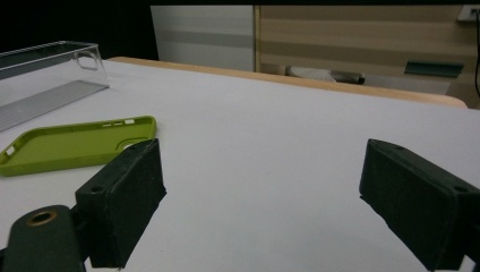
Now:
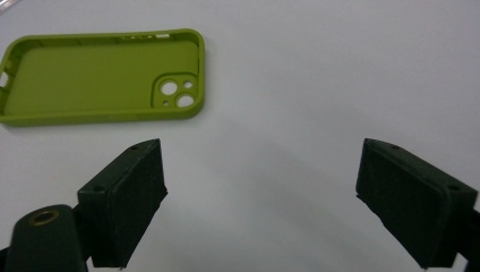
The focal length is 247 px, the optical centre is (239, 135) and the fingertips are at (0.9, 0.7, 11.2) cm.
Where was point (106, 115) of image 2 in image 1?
[80, 159]
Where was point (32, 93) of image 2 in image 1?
[28, 157]
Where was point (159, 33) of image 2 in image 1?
[127, 119]
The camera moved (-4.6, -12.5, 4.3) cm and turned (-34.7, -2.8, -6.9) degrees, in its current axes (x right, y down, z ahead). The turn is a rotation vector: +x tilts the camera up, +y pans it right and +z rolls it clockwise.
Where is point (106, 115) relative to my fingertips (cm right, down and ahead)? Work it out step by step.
Match in image 1: (80, 159)
Lens distortion: small
With the camera's turn undone = (80, 159) rotated by (34.7, 2.8, 6.9) degrees = (80, -24)
Disparity in y = -24 - 115 = -139 px
Pixels from centre = -24 - 135 = -159 px
Depth = (focal length * move down - pixels from centre * move ahead) / disparity = (247 * (-12.5) - (-159) * 4.3) / (-139) = (-3087.5 - (-683.7)) / (-139) = -2403.8 / (-139) = 17.3 cm
Right of the camera = (x - centre x) * depth / focal length = (106 - 239) * 17.3 / 247 = -9.3 cm
Down from the camera = (y - centre y) * depth / focal length = (115 - 135) * 17.3 / 247 = -1.4 cm
From the fingertips = (right, down, depth) - fingertips = (-9.3, -1.4, 17.3) - (0.9, 0.7, 11.2) = (-10.2, -2.1, 6.1) cm
Between the fingers? no
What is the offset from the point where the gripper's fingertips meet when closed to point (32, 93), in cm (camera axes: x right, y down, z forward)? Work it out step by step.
Match in image 1: (28, 157)
Lens distortion: small
With the camera's turn undone = (28, 157) rotated by (34.7, 2.8, 6.9) degrees = (22, -33)
Disparity in y = -33 - 93 = -126 px
Pixels from centre = -33 - 135 = -168 px
Depth = (focal length * move down - pixels from centre * move ahead) / disparity = (247 * (-12.5) - (-168) * 4.3) / (-126) = (-3087.5 - (-722.4)) / (-126) = -2365.1 / (-126) = 18.8 cm
Right of the camera ≈ -16.0 cm
Down from the camera ≈ -3.2 cm
From the fingertips = (right, down, depth) - fingertips = (-16.0, -3.2, 18.8) - (0.9, 0.7, 11.2) = (-16.9, -3.9, 7.6) cm
Between the fingers? no
